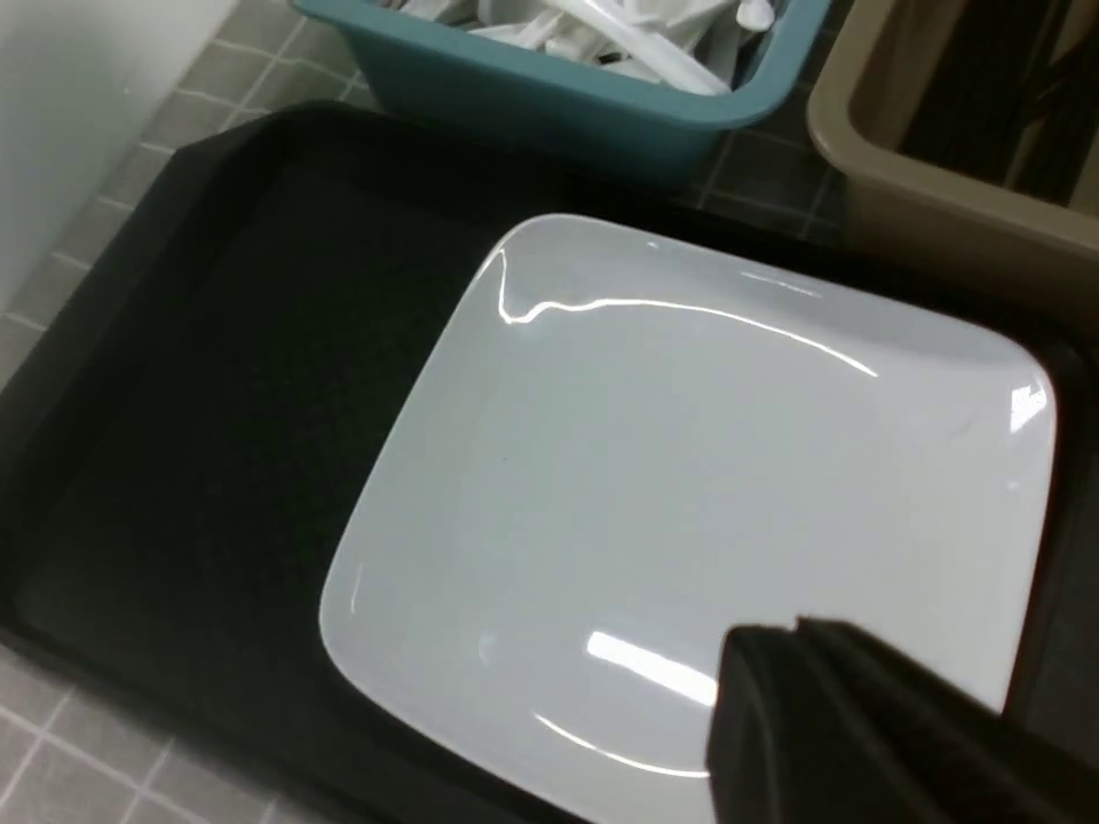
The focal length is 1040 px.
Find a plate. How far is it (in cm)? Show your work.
Position in the image: (685, 482)
Edge pixels: (379, 456), (1019, 640)
Size in the image = √((1019 − 379)² + (640 − 456)²) = 666 px
Physical size ≈ 24.9 cm
Depth = focal length × physical size ÷ size in the image = 1040 × 24.9 ÷ 666 = 38.9 cm
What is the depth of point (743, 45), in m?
0.479
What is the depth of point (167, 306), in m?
0.483
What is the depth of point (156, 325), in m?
0.480
